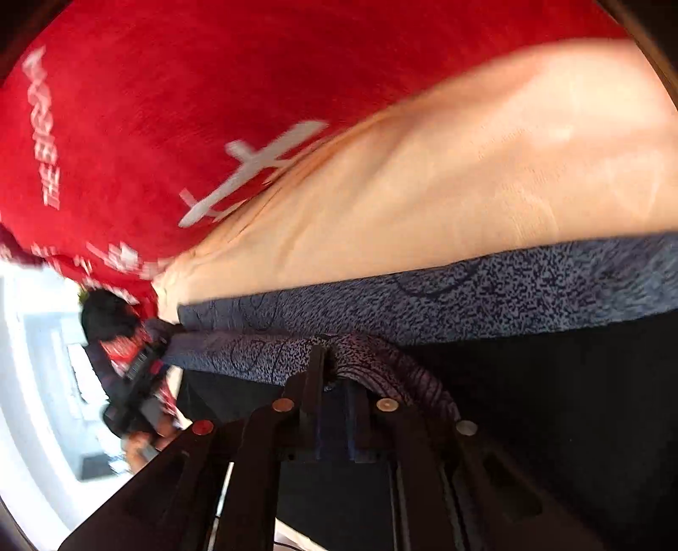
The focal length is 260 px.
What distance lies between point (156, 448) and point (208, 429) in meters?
0.238

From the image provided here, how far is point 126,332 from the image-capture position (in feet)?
3.170

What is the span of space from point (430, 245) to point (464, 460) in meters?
0.115

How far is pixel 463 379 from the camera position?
4.81 inches

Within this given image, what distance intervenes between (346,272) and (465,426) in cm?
13.1

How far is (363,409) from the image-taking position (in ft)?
0.262

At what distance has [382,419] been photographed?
0.073 meters

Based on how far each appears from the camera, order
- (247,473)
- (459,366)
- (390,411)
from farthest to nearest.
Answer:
1. (459,366)
2. (390,411)
3. (247,473)

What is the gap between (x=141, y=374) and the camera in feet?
0.697

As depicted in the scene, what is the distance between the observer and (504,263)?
110 mm

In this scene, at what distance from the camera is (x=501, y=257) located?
0.110 meters

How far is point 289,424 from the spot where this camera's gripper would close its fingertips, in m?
0.056

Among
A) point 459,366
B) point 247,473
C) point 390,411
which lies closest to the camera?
point 247,473

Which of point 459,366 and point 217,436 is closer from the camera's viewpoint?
point 217,436

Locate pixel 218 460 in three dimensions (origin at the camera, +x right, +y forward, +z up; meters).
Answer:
(-0.034, 0.061, -0.051)

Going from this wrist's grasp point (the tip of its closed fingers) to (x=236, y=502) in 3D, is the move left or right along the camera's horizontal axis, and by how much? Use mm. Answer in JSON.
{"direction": "left", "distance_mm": 23}

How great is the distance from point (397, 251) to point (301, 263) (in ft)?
0.283

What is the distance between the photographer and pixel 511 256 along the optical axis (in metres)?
0.108

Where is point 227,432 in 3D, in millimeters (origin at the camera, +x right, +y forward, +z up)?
(-34, 71, -47)

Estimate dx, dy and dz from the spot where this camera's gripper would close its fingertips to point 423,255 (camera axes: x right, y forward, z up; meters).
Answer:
(0.051, 0.014, 0.055)

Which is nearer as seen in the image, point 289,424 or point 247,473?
point 247,473

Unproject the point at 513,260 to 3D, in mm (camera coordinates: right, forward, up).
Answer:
(90, 107, 14)

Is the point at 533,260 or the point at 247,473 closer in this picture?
the point at 247,473

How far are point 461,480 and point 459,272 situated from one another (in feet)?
0.335

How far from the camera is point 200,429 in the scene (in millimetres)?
66
